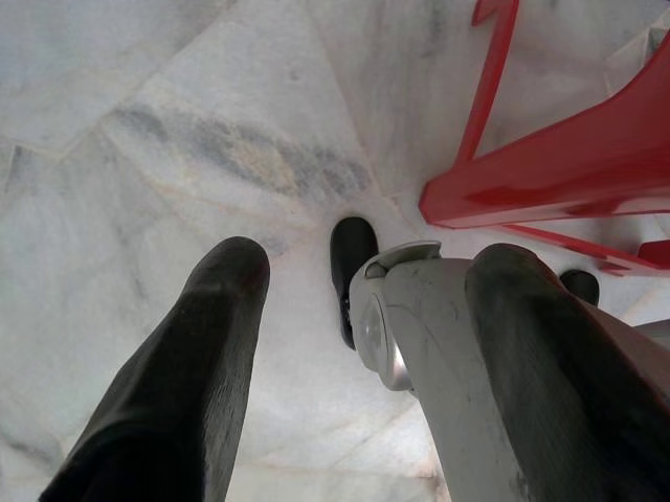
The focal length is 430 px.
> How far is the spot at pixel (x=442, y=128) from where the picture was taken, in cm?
61.0 cm
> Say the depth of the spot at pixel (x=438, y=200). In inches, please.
21.7 in
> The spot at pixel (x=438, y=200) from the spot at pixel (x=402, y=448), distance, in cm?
38.9 cm
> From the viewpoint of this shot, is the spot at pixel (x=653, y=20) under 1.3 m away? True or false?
True
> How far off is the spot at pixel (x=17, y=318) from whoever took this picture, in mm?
640 mm
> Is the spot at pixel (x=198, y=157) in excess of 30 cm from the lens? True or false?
True
